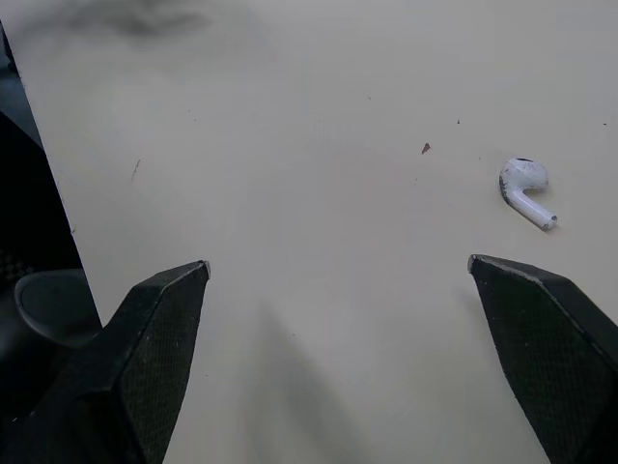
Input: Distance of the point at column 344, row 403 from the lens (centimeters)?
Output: Approximately 11.8 centimeters.
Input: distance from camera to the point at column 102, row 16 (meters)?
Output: It's roughly 0.301 meters from the lens.
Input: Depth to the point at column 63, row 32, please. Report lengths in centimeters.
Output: Its depth is about 30.0 centimeters.
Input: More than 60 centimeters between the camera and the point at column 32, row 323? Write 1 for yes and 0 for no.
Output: 0
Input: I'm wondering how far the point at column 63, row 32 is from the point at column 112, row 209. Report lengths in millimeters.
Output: The distance is about 213 millimeters.
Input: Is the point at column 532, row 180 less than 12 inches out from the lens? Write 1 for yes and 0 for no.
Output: 1
